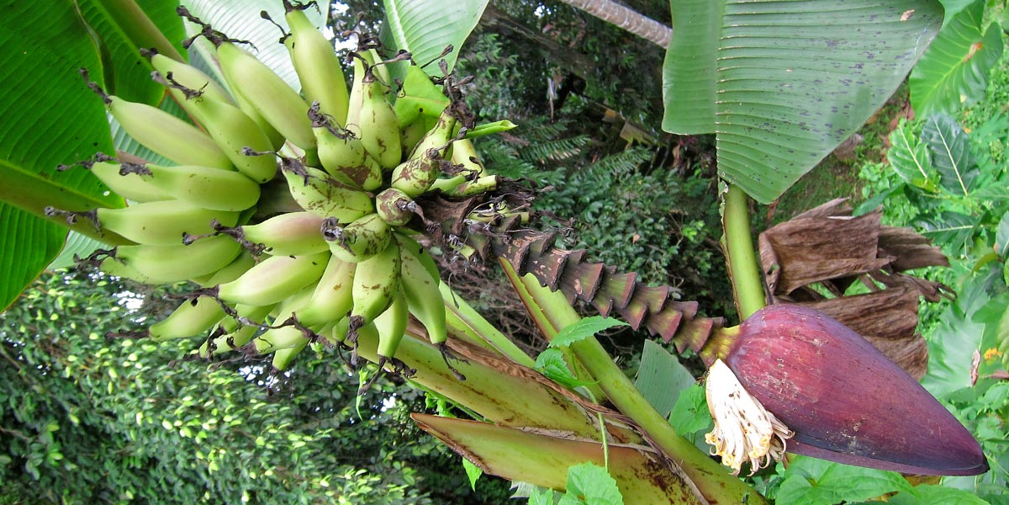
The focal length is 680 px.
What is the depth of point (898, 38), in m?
0.687
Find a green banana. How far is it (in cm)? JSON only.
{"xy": [161, 220], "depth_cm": 54.8}
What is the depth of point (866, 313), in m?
0.816
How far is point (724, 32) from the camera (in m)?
0.750
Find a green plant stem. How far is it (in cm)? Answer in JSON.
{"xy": [742, 254], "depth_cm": 81.0}
